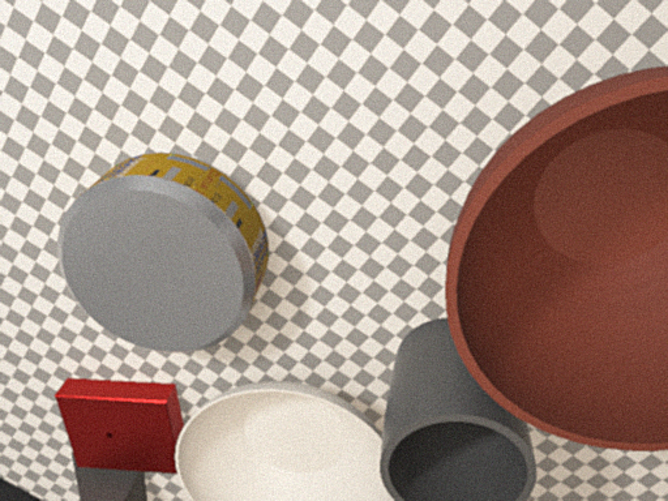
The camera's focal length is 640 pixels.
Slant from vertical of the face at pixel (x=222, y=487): 42°
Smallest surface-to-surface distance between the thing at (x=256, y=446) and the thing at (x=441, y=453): 0.8 cm
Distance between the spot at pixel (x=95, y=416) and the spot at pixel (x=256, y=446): 8.6 cm
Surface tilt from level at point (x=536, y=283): 52°
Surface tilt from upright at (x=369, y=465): 52°
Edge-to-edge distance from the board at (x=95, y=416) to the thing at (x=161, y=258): 4.6 cm
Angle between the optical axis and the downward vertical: 29°
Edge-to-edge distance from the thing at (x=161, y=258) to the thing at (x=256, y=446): 2.6 cm
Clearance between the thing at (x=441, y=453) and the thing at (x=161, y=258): 7.0 cm
